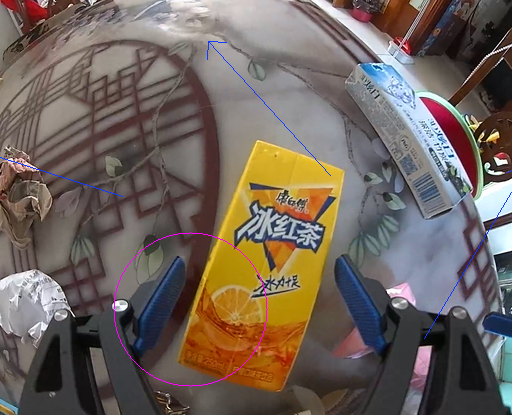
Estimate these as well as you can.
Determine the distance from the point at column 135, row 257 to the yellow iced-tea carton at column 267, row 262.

93 mm

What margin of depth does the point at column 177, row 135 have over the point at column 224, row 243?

56 mm

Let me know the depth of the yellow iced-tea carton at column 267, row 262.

109 mm

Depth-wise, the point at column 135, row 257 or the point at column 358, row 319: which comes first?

the point at column 358, row 319

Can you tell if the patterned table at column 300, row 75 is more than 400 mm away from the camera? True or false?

false

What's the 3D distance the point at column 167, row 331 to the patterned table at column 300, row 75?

244 mm

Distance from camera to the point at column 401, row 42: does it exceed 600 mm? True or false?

true

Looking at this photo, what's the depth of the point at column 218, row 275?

105 mm

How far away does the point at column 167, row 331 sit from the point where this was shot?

127 mm

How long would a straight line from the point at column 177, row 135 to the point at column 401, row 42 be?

2142 mm

